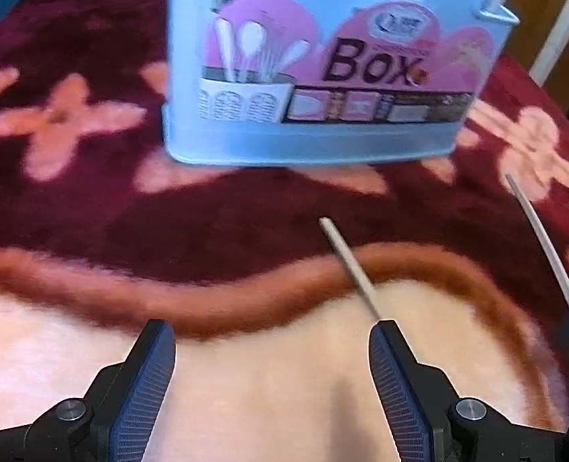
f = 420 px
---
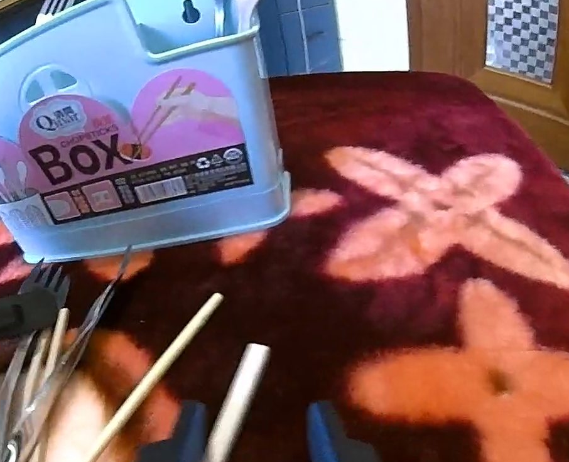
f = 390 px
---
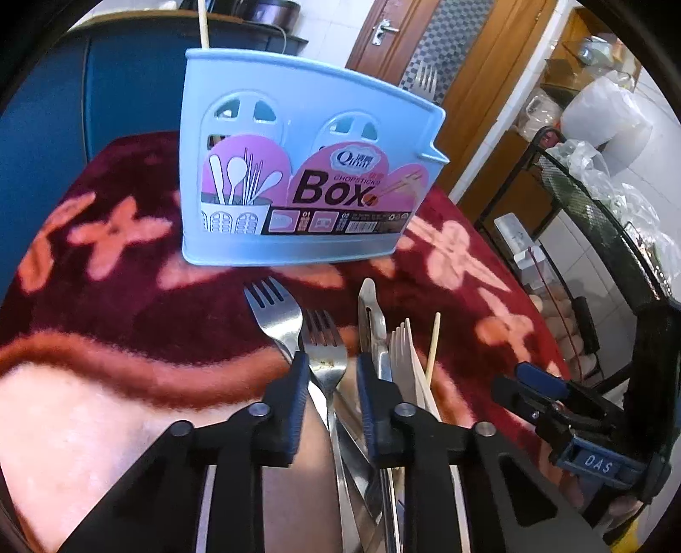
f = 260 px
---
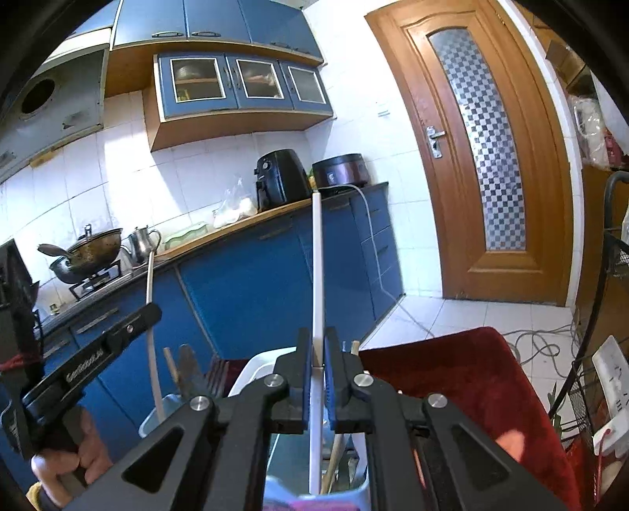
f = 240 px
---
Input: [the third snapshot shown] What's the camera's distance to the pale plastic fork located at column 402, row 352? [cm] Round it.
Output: 14 cm.
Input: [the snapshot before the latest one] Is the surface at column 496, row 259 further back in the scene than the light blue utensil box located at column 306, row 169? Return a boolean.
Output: True
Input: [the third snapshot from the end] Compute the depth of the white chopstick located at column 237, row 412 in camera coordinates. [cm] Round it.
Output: 12 cm.
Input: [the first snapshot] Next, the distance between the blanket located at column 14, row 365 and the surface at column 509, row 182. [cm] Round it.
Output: 30 cm.
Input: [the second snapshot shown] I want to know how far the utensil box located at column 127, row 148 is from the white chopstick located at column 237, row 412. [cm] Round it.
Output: 13 cm.
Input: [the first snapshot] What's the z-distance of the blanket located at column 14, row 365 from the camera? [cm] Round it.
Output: 12 cm.
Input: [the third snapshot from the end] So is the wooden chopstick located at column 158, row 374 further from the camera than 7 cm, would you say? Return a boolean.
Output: True
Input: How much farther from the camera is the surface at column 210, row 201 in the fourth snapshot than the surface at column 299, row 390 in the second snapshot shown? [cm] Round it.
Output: 102 cm.
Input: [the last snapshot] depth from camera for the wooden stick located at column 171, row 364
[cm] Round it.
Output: 18 cm.
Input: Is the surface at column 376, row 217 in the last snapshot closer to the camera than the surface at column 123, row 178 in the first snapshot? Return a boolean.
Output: False
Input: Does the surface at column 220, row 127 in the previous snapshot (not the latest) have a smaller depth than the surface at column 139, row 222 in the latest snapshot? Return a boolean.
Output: True
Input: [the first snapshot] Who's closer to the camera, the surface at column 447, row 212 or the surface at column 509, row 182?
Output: The surface at column 447, row 212.
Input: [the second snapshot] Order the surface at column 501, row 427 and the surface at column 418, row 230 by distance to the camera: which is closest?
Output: The surface at column 501, row 427.
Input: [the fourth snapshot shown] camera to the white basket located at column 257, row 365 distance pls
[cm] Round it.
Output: 31 cm.
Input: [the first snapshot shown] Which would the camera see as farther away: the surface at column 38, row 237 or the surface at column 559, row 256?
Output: The surface at column 559, row 256.
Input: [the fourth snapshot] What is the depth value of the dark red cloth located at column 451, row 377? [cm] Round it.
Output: 27 cm.
